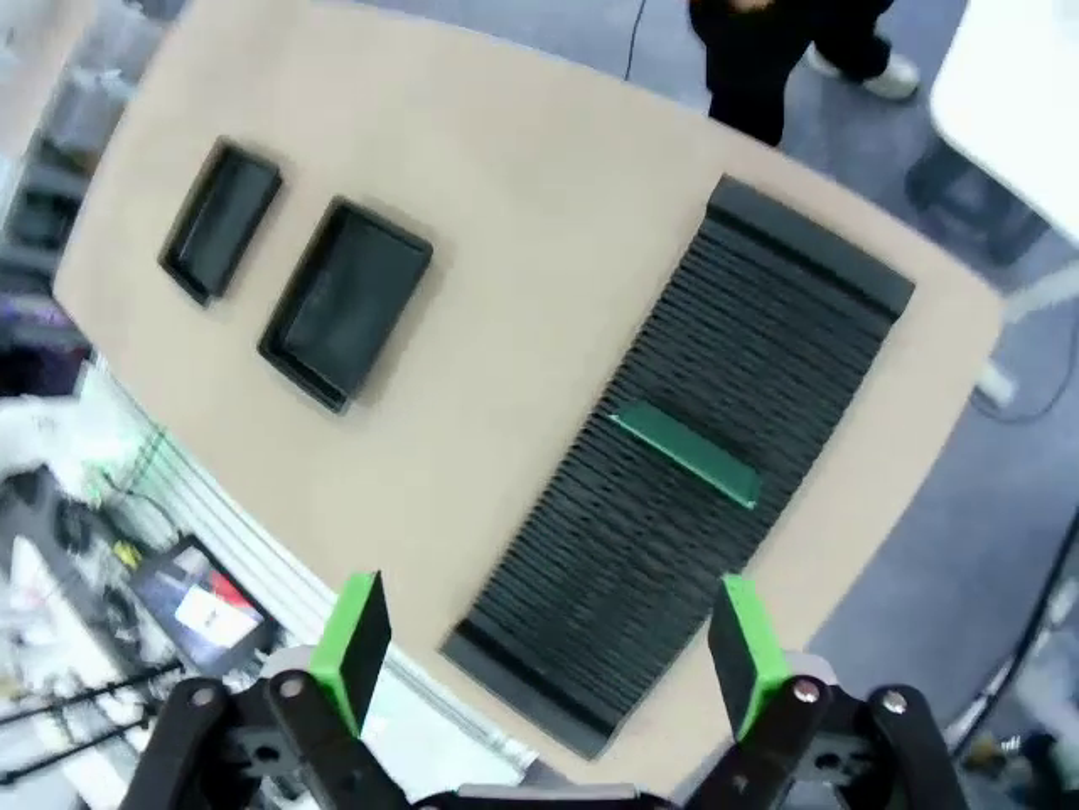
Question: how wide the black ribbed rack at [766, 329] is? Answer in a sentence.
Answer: I'd say 176 mm.

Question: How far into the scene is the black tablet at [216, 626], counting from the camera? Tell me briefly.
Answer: About 764 mm from the camera.

